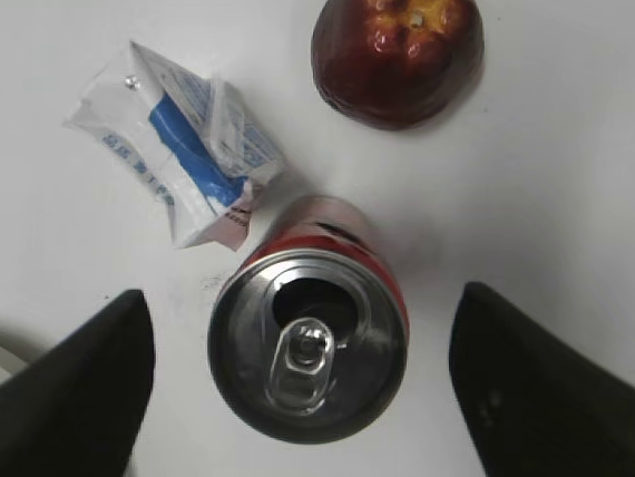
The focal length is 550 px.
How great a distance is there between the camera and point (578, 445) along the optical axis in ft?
0.240

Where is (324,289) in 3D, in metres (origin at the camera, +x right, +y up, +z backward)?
(0.002, -0.013, -0.146)

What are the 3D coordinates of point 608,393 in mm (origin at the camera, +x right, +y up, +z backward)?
(41, -22, -79)

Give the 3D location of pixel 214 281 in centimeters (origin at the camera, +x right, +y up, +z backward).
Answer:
(-5.5, -2.3, -29.0)

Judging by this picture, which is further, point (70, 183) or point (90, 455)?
point (70, 183)

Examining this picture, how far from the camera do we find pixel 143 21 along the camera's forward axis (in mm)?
268

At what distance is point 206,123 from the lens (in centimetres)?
19.7

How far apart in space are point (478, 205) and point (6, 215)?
0.245 meters

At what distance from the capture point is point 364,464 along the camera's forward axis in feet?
0.997

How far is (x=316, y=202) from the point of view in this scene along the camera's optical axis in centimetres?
25.3

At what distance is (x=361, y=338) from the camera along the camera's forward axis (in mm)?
148

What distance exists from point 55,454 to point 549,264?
25.8 cm

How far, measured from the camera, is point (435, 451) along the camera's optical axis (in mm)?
301

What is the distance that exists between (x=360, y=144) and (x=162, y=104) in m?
0.124

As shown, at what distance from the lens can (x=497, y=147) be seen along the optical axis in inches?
10.77

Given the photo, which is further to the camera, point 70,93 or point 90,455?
point 70,93

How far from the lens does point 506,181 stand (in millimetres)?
276

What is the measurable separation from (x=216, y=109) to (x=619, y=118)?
0.195 metres

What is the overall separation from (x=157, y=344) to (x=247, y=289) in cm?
17.2

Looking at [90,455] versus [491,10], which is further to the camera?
[491,10]

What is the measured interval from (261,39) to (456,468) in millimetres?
247

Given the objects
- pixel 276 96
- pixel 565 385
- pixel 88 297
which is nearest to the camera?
pixel 565 385

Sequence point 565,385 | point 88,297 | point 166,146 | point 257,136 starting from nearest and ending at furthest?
point 565,385 → point 166,146 → point 257,136 → point 88,297
